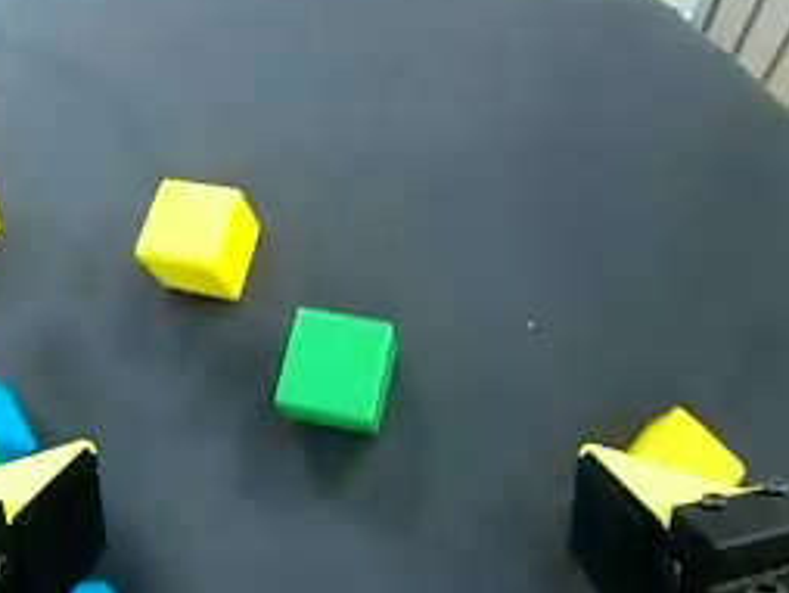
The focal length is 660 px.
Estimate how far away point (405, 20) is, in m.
0.286
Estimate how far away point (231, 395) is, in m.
0.219
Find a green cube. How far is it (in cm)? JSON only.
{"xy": [337, 374], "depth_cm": 18.9}
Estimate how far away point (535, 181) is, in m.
0.240
